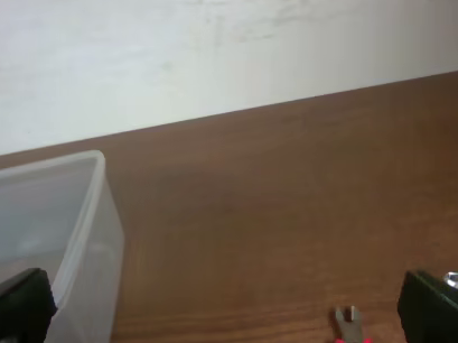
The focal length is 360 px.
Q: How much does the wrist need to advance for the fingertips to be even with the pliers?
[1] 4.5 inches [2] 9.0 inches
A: [1] 4.5 inches
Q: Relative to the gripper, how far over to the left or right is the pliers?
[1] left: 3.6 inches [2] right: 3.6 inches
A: [2] right: 3.6 inches
